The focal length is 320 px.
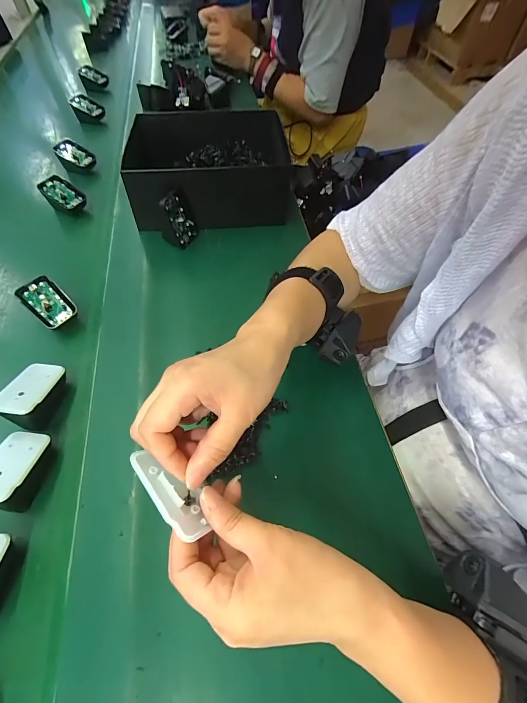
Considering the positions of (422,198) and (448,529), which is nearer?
(422,198)

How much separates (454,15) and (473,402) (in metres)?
2.246

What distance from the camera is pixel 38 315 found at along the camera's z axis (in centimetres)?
36.5

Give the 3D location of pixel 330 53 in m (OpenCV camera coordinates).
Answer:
(0.133, -0.607, 0.723)

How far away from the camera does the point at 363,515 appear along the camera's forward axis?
0.273m

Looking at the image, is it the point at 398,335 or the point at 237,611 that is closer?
the point at 237,611

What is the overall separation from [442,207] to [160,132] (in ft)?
1.619

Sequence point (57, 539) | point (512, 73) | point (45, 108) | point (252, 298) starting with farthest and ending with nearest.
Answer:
1. point (45, 108)
2. point (252, 298)
3. point (57, 539)
4. point (512, 73)

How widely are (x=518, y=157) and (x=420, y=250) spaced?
9.0 cm

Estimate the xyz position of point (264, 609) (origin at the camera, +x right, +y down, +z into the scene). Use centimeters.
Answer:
(0.0, 12.9, 15.0)

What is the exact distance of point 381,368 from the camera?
361mm

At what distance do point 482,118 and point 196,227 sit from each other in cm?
37.1

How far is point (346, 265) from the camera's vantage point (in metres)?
0.325

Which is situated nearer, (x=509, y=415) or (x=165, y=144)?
(x=509, y=415)

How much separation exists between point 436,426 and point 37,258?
162.4 centimetres

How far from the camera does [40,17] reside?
1.102 metres

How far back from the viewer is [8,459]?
0.862 feet

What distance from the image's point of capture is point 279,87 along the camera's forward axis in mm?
818

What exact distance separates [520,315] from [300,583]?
19.6 centimetres

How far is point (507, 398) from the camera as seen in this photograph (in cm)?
20.8

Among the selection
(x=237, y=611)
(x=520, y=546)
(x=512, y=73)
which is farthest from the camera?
(x=520, y=546)

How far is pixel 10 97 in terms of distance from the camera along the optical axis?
95.0cm

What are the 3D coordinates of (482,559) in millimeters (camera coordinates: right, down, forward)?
(137, 133, 201)
